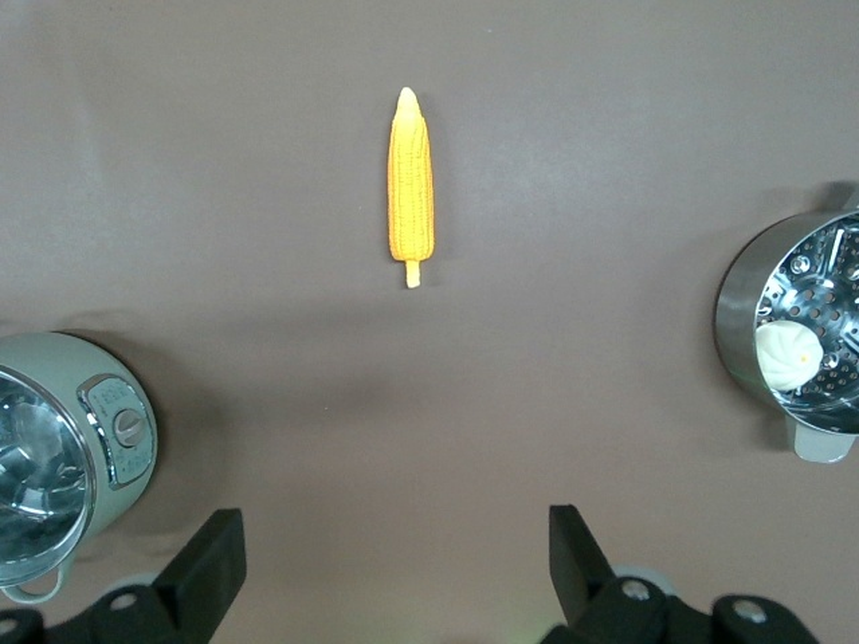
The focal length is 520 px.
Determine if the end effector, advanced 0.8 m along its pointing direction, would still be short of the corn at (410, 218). No
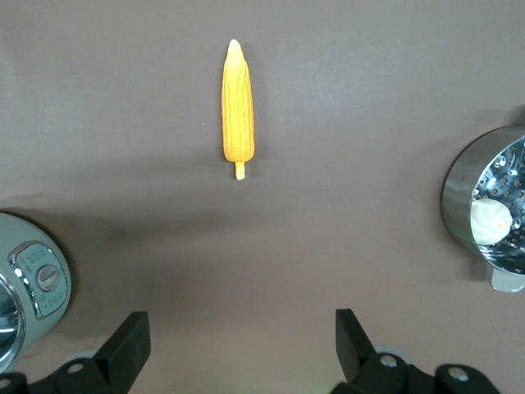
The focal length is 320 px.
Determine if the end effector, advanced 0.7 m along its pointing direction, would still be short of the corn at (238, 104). No
